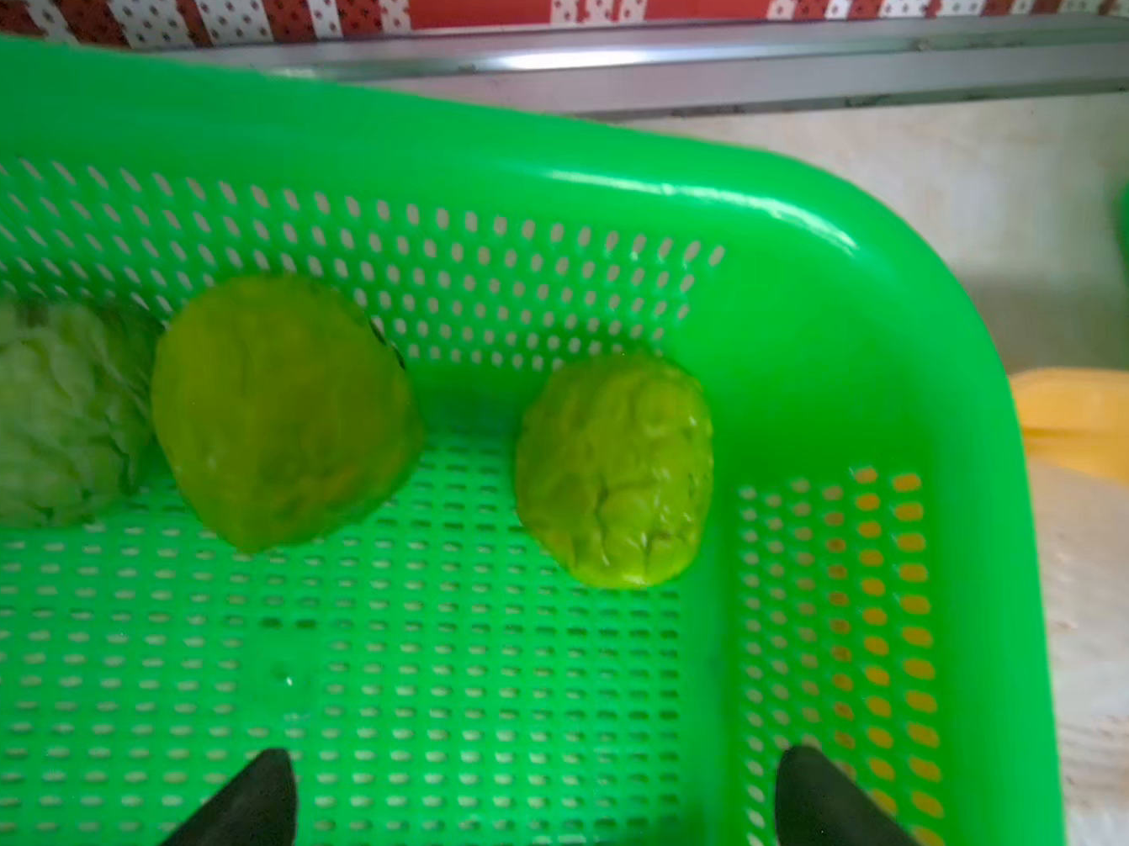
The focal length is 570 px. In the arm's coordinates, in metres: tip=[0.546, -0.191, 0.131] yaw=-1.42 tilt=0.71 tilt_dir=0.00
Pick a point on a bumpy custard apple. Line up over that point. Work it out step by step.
Bumpy custard apple: at (612, 453)
Spot straight below the gripper: (496, 689)
Offset right in the picture ≈ 0.027 m
Offset up in the picture ≈ 0.063 m
Picture right, in the arm's axes = (cos(yaw), sin(yaw)) = (cos(-1.42), sin(-1.42)) = (0.150, -0.989)
Picture up, in the arm's axes = (-sin(yaw), cos(yaw)) = (0.989, 0.150)
Move = offset right * picture right + offset up * picture up = 0.027 * (0.150, -0.989) + 0.063 * (0.989, 0.150) = (0.066, -0.017) m
Goal = tip + move = (0.546, -0.191) + (0.066, -0.017) = (0.612, -0.208) m
Length of the move = sqrt(0.066^2 + (-0.017)^2) = 0.068 m
Lined up before moving (within 0.02 m)? 0.068 >= 0.02, so no
